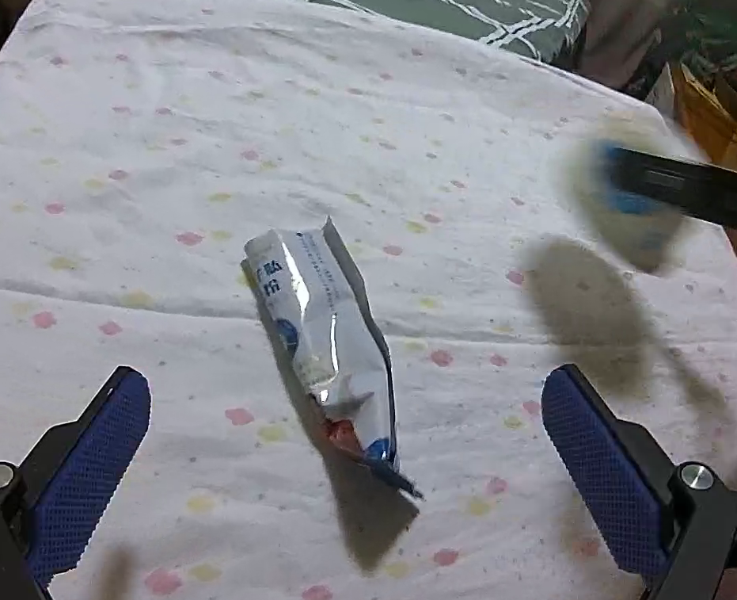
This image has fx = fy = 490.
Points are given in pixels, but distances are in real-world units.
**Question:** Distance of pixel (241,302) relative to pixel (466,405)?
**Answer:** 106 mm

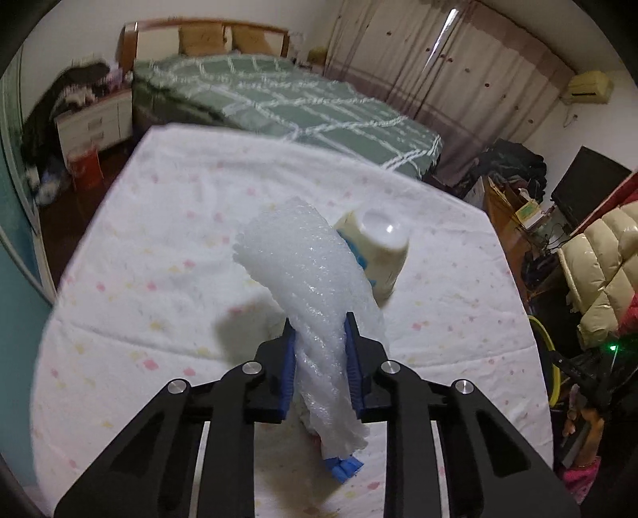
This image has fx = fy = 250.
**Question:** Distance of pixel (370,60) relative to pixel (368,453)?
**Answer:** 3449 mm

